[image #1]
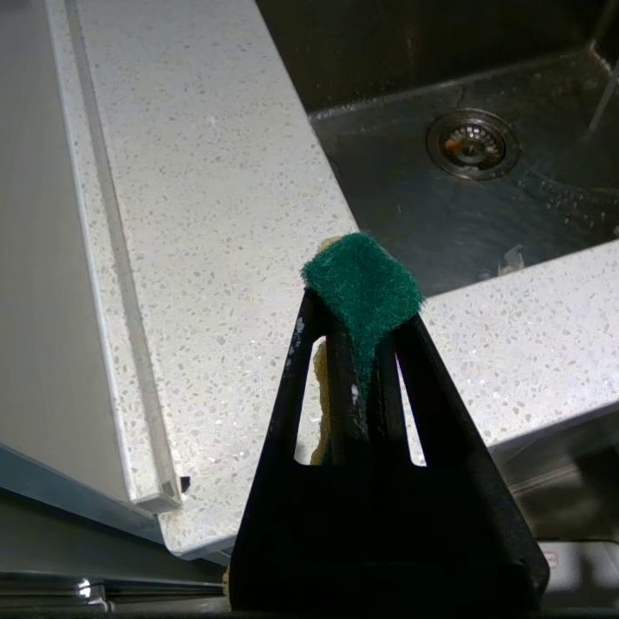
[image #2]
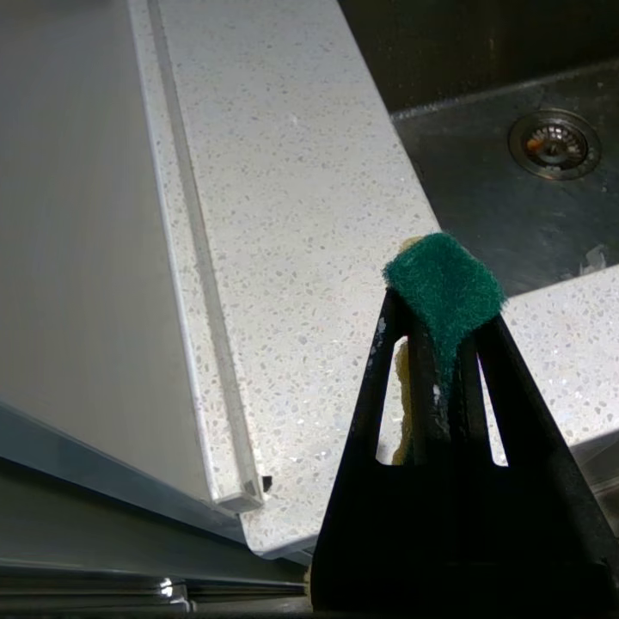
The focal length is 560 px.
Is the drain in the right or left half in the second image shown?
right
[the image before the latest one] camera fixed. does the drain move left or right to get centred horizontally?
left
